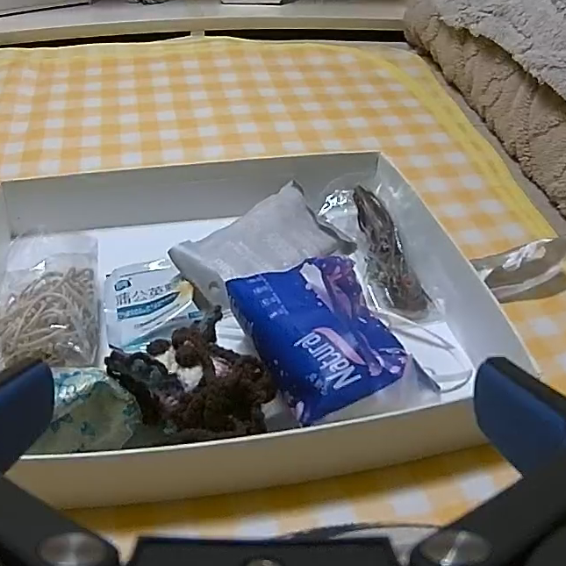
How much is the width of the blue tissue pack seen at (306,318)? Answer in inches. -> ~2.6 inches
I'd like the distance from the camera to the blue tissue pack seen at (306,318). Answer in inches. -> ~13.4 inches
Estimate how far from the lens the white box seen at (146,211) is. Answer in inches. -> ~20.5 inches
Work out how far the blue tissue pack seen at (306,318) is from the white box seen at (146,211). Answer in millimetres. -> ~224 millimetres
